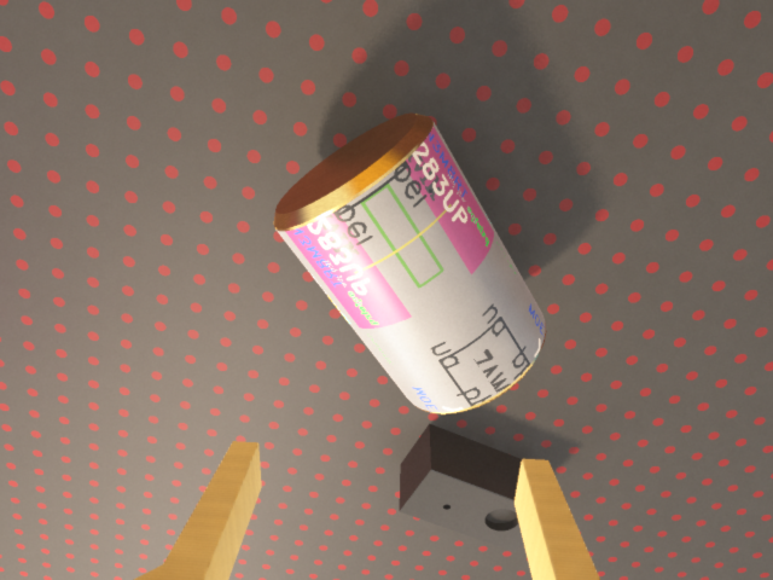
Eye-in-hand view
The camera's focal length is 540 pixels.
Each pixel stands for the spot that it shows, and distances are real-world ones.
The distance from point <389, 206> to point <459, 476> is 184 mm.
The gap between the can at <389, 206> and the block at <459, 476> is 63 mm.
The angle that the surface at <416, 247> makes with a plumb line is 70°.
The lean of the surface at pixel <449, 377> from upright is 85°.
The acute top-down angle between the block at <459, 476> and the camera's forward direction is 69°.
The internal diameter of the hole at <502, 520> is 20 mm.
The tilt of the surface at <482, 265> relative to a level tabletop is 51°.
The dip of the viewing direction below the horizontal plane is 60°.
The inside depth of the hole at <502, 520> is 5 mm.
